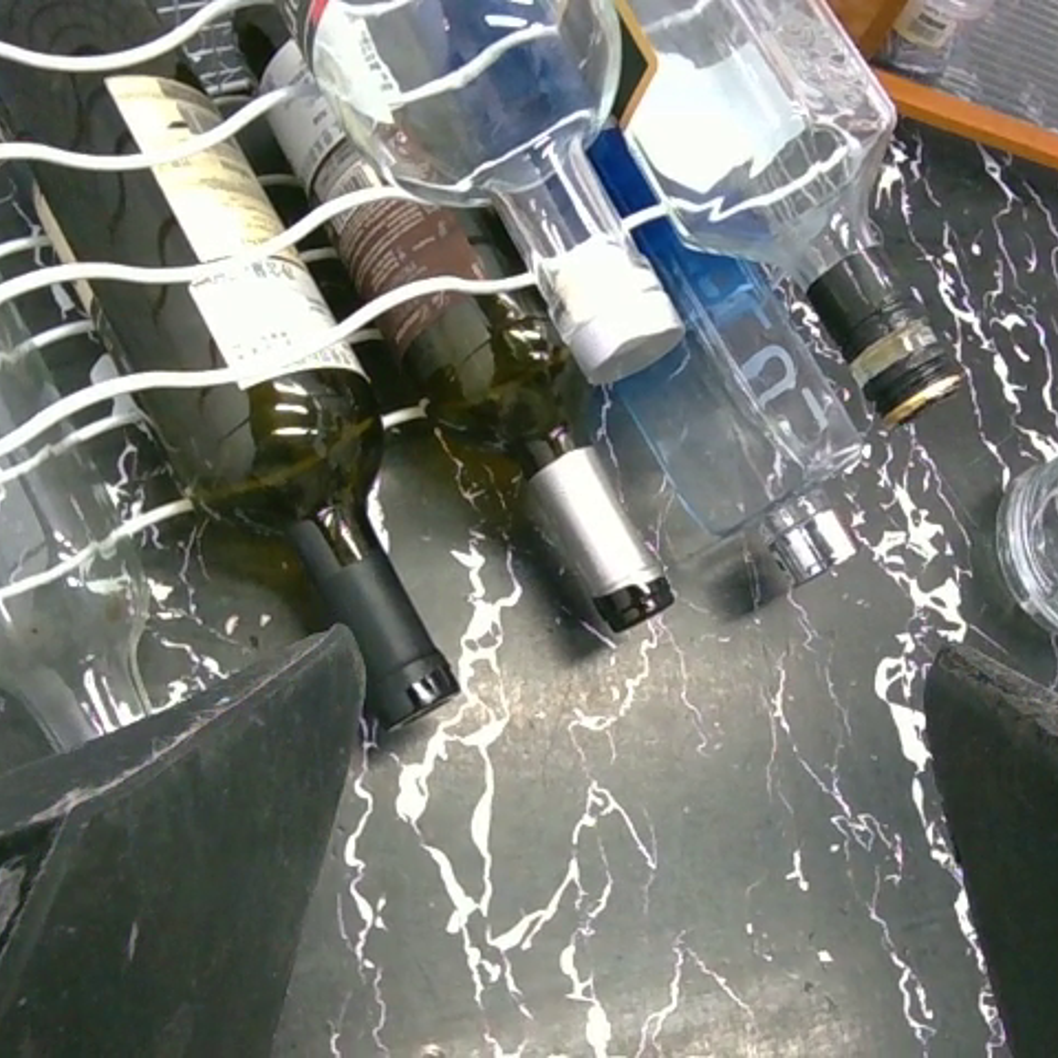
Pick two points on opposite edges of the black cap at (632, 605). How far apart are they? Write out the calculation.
Actual size: about 2.8 cm
Endpoints: (601, 618), (671, 591)
Size in the image = sqrt((671 - 601)^2 + (618 - 591)^2) = 75 px
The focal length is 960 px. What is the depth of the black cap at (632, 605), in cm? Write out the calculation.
Distance from the camera = focal length * actual size / size in the image = 960 * 2.8 / 75 = 35.8 cm
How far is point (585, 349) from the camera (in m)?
0.276
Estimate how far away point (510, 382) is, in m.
0.356
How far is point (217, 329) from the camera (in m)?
0.308
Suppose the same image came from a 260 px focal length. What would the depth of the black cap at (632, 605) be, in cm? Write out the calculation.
Distance from the camera = focal length * actual size / size in the image = 260 * 2.8 / 75 = 9.7 cm
